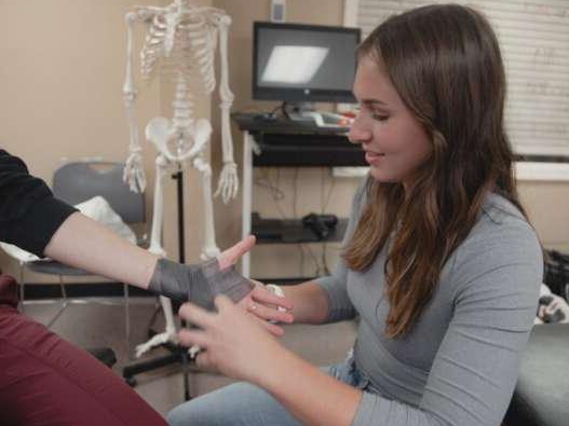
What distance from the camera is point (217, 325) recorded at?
687 millimetres

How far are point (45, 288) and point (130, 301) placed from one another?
487 mm

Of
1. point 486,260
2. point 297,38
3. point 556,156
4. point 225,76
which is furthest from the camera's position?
point 556,156

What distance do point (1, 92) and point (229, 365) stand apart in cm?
255

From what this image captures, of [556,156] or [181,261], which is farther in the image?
[556,156]

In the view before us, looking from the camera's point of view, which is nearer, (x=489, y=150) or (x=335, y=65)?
(x=489, y=150)

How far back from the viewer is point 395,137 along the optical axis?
0.81m

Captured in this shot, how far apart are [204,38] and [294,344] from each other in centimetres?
152

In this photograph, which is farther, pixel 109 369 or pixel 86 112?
pixel 86 112

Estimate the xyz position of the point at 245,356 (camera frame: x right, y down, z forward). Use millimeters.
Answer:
(-54, 199, 667)

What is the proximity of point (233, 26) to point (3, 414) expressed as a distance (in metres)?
2.36

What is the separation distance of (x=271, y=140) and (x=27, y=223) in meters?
1.55

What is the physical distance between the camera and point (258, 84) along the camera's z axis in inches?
98.4

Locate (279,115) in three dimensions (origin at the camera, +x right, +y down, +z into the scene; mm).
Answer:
(-28, -524, 2579)

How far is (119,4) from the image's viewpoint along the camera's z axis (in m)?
2.55

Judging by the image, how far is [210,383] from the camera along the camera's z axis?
2120 millimetres

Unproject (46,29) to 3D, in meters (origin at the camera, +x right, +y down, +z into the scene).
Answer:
(-1.25, -0.96, 2.55)

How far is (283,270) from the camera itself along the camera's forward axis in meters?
3.14

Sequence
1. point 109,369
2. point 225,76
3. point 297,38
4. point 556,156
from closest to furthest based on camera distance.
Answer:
point 109,369
point 225,76
point 297,38
point 556,156

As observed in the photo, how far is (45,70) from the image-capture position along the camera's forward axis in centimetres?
260

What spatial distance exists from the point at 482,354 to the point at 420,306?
147 millimetres

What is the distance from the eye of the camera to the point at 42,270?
2.14 metres

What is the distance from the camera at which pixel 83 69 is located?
8.60 ft
